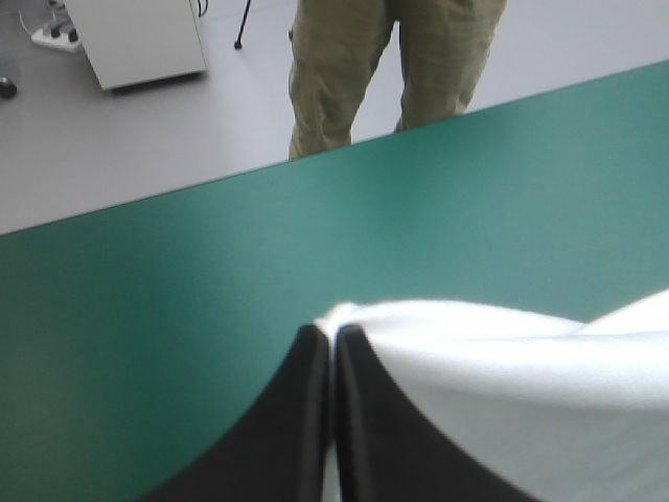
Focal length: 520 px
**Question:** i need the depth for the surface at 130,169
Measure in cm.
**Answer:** 172

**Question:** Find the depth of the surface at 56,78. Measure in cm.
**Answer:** 202

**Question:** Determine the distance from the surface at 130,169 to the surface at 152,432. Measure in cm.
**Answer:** 143

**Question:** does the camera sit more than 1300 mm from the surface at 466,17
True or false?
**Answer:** false

